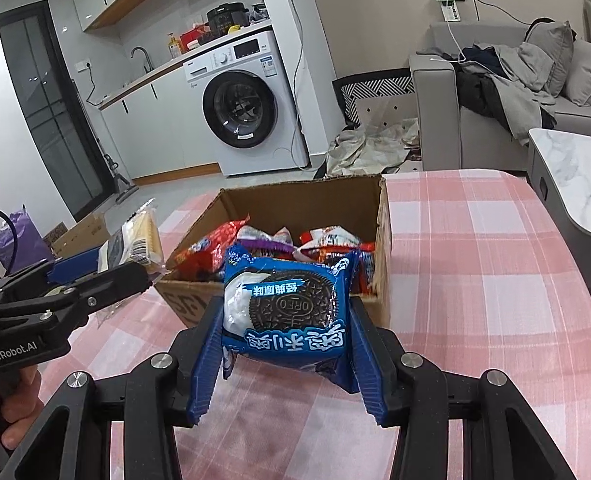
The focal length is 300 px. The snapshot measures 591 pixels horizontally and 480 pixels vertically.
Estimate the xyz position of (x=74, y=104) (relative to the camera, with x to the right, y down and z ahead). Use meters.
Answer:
(-1.817, -1.117, 1.756)

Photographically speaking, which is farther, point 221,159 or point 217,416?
point 221,159

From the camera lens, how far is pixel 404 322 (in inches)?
10.09

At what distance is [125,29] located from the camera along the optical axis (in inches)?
74.08

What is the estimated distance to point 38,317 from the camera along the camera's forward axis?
10.2 cm

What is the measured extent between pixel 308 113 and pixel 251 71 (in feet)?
1.283

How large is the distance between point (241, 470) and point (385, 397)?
187 mm

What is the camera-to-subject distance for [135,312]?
37.4 centimetres

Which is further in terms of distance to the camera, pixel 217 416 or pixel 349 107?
pixel 349 107

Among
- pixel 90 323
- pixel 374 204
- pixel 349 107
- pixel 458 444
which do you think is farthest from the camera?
pixel 349 107

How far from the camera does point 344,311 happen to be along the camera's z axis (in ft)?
0.355

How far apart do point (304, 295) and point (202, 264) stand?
14.3 cm

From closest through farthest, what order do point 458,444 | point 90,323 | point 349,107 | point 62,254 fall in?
point 458,444, point 90,323, point 62,254, point 349,107

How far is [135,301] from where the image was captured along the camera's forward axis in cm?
39.4

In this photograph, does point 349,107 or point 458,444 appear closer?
point 458,444

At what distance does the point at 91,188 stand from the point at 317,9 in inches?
88.19

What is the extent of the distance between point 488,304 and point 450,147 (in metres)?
1.153

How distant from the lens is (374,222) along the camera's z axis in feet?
1.036

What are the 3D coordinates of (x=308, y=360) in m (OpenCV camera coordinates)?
(0.005, 0.045, 0.105)

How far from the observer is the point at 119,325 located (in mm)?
360

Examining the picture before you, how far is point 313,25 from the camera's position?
142.4cm

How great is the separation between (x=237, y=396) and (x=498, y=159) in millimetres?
1379

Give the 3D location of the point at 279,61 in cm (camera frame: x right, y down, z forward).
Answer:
(-7.8, -94.0, 136.4)
